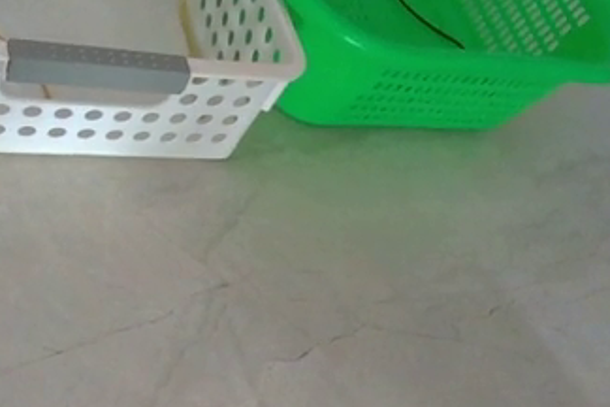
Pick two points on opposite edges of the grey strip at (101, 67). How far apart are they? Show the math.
Real size ~ 7.7 cm
Opposite edges: (10, 60), (189, 74)
Apparent size = sqrt((189 - 10)**2 + (74 - 60)**2) = 180 px
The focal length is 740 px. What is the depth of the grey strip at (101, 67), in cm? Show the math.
Depth = focal length * real size / apparent size = 740 * 7.7 / 180 = 31.7 cm
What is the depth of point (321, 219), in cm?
42.9
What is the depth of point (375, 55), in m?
0.37
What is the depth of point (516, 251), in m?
0.48
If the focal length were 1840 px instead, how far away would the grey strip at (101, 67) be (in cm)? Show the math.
Depth = focal length * real size / apparent size = 1840 * 7.7 / 180 = 78.7 cm
